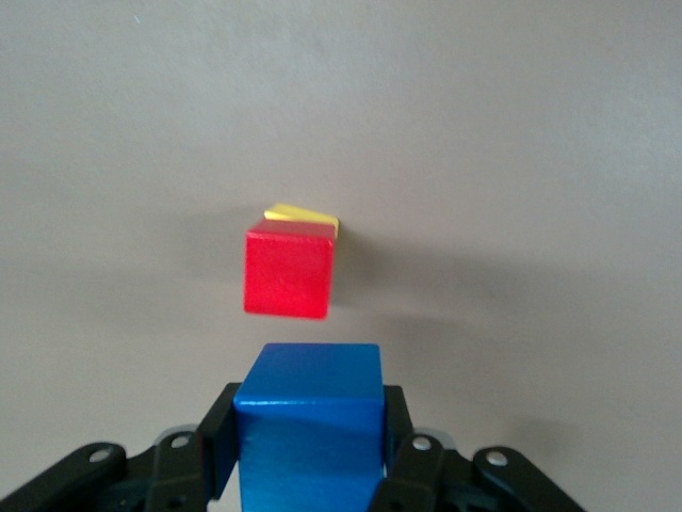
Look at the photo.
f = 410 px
Q1. Depth of pixel (633, 273) from the viewer? Answer in cm.
A1. roughly 32.8 centimetres

Q2. checking depth order, pixel (268, 304) or pixel (659, 465) nearer the camera?
A2. pixel (268, 304)

Q3. how far apart pixel (226, 57) and pixel (268, 304)
Answer in cm.
A3. roughly 18.4 centimetres

Q4. Which one is deeper in the image, pixel (226, 57) or pixel (101, 385)?
A4. pixel (101, 385)

Q5. What's the depth to pixel (595, 249)? Answer in cm.
A5. roughly 32.4 centimetres

